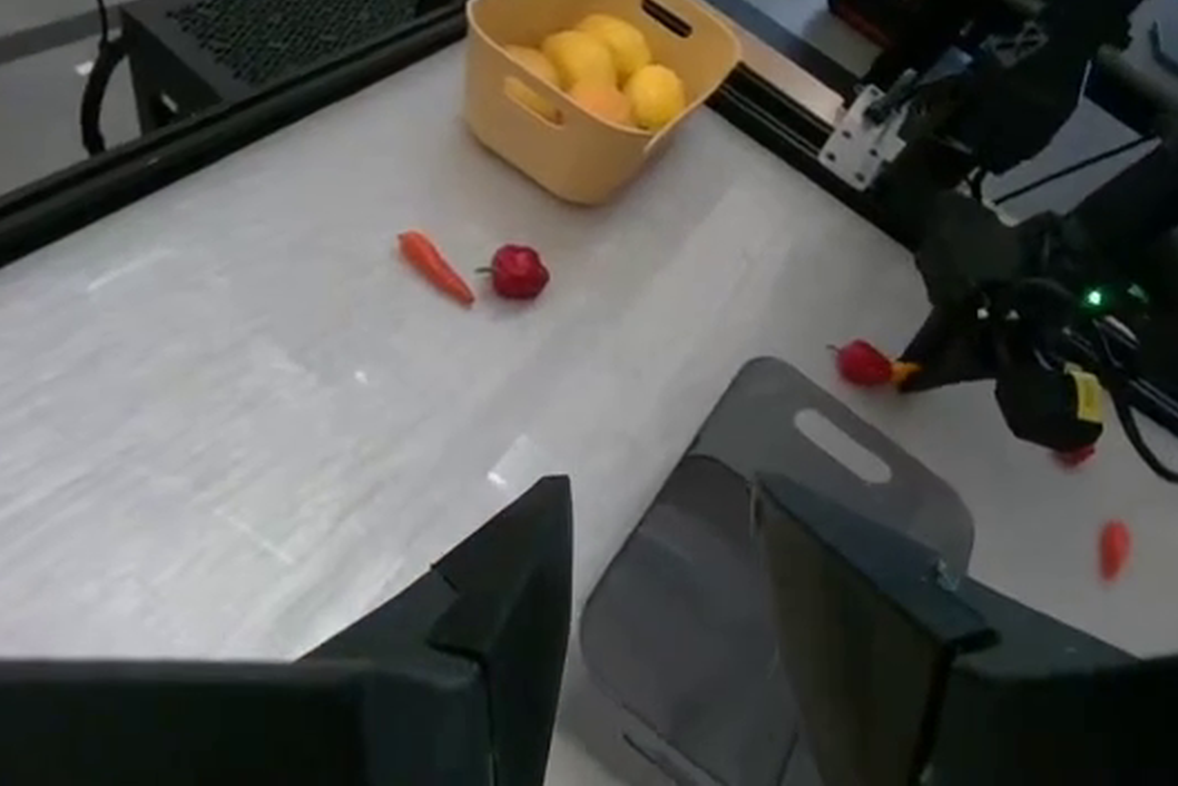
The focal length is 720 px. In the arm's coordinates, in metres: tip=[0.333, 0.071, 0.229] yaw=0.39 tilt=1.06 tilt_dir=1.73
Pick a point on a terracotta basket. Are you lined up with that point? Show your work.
Terracotta basket: pixel (582, 154)
Going straight down, the gripper lands at: (393, 785)
Offset right in the picture ≈ 0.046 m
Offset up in the picture ≈ 0.350 m
Picture right, in the arm's axes = (cos(yaw), sin(yaw)) = (cos(0.39), sin(0.39)) = (0.925, 0.380)
Picture up, in the arm's axes = (-sin(yaw), cos(yaw)) = (-0.380, 0.925)
Move = offset right × picture right + offset up × picture up = 0.046 × (0.925, 0.380) + 0.350 × (-0.380, 0.925) = (-0.090, 0.341) m
Goal = tip + move = (0.333, 0.071) + (-0.090, 0.341) = (0.243, 0.412) m
Distance to move = √((-0.090)² + 0.341²) = 0.353 m
Lined up (within 0.02 m)? 0.353 ≥ 0.02, so no
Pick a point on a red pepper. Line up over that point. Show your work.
Red pepper: pixel (519, 272)
Going straight down, the gripper lands at: (393, 785)
Offset right in the picture ≈ 0.022 m
Offset up in the picture ≈ 0.264 m
Picture right, in the arm's axes = (cos(yaw), sin(yaw)) = (cos(0.39), sin(0.39)) = (0.925, 0.380)
Picture up, in the arm's axes = (-sin(yaw), cos(yaw)) = (-0.380, 0.925)
Move = offset right × picture right + offset up × picture up = 0.022 × (0.925, 0.380) + 0.264 × (-0.380, 0.925) = (-0.080, 0.253) m
Goal = tip + move = (0.333, 0.071) + (-0.080, 0.253) = (0.253, 0.324) m
Distance to move = √((-0.080)² + 0.253²) = 0.265 m
Lined up to begin with (within 0.02 m)? 0.265 ≥ 0.02, so no
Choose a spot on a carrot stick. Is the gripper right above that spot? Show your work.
Carrot stick: pixel (415, 243)
Going straight down, the gripper lands at: (393, 785)
Offset right in the picture ≈ -0.039 m (measured in the arm's xy plane; from this camera angle, the point appears right of the landing spot)
Offset up in the picture ≈ 0.276 m
Picture right, in the arm's axes = (cos(yaw), sin(yaw)) = (cos(0.39), sin(0.39)) = (0.925, 0.380)
Picture up, in the arm's axes = (-sin(yaw), cos(yaw)) = (-0.380, 0.925)
Move = offset right × picture right + offset up × picture up = -0.039 × (0.925, 0.380) + 0.276 × (-0.380, 0.925) = (-0.141, 0.240) m
Goal = tip + move = (0.333, 0.071) + (-0.141, 0.240) = (0.192, 0.311) m
Distance to move = √((-0.141)² + 0.240²) = 0.278 m
Lined up (within 0.02 m)? 0.278 ≥ 0.02, so no
